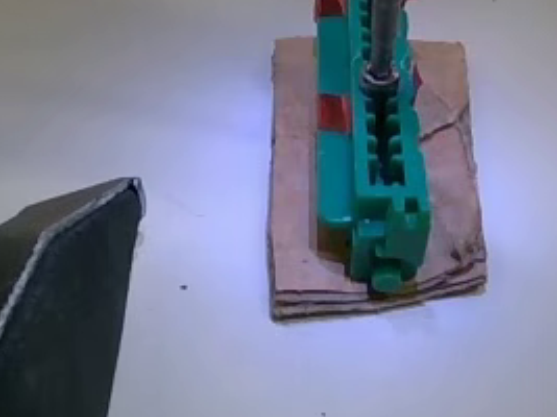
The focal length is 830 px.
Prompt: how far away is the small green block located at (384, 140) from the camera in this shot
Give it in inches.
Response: 4.1

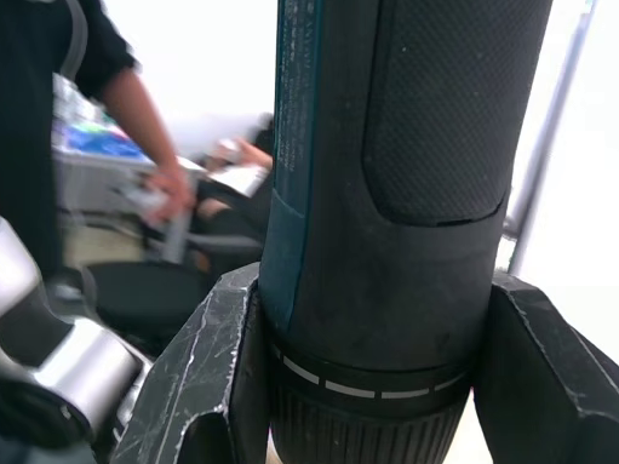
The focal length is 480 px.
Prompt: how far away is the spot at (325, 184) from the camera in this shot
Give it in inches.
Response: 2.5

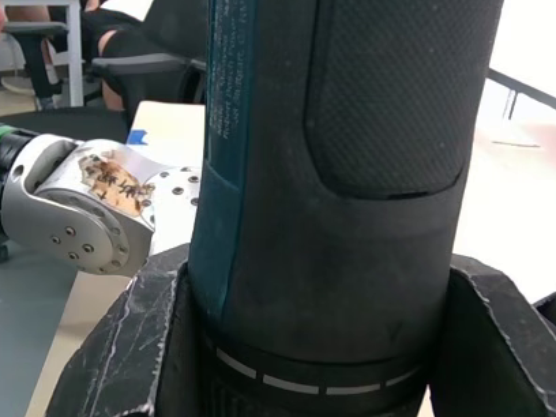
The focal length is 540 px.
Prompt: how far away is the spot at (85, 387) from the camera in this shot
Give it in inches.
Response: 2.4

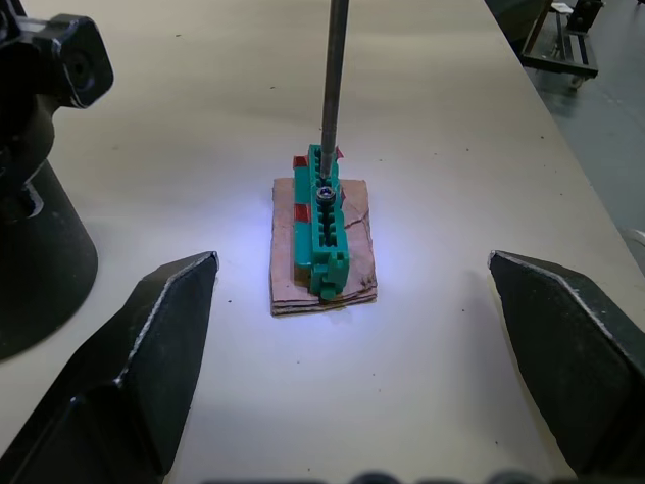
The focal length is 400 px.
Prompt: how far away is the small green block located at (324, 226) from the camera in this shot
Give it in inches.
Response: 4.1

